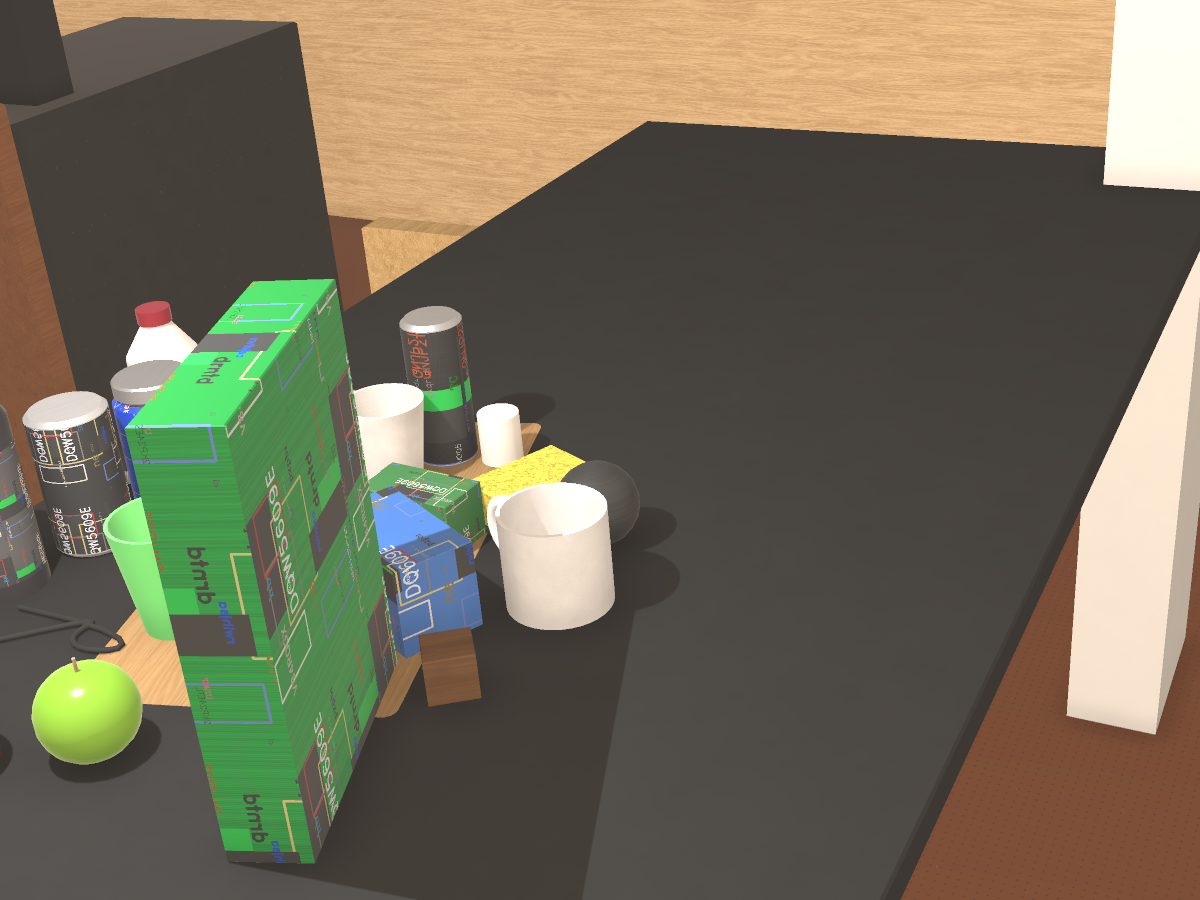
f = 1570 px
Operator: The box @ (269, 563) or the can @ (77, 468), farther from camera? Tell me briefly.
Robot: The can is the more distant one.
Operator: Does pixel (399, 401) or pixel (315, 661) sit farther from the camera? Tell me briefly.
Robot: Probably pixel (399, 401).
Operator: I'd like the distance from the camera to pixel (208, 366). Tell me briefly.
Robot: 0.86 meters.
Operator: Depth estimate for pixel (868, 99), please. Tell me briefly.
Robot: Estimated at 3.67 meters.
